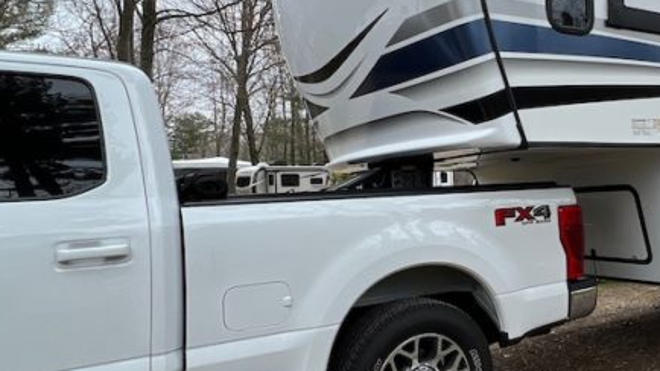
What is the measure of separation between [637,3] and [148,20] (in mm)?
10081

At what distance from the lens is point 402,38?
3722 mm

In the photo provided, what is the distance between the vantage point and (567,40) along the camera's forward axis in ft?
11.3

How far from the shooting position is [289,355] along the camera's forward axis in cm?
304

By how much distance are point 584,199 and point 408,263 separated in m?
1.99

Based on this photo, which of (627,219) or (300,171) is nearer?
(627,219)

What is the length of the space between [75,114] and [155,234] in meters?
0.55

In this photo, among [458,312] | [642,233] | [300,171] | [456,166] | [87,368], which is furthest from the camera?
[300,171]

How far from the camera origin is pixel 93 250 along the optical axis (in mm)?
2767

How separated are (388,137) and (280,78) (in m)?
22.2

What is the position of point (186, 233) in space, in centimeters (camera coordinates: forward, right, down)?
(288, -51, 18)

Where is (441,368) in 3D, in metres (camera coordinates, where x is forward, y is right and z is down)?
(3.38, 0.56, 0.90)

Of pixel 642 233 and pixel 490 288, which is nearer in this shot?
pixel 490 288

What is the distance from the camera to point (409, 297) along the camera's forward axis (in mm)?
3347

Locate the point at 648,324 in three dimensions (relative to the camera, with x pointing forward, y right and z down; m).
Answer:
(5.85, 2.90, 1.29)

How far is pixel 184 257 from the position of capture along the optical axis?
9.44 ft

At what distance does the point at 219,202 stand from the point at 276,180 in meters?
3.93

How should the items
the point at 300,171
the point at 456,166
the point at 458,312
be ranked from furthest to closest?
1. the point at 300,171
2. the point at 456,166
3. the point at 458,312

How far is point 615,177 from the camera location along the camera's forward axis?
4.26 m

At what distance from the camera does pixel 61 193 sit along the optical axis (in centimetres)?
282

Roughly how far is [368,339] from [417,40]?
5.07 ft

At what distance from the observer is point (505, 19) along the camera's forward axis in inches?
130

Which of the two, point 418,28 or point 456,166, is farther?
point 456,166
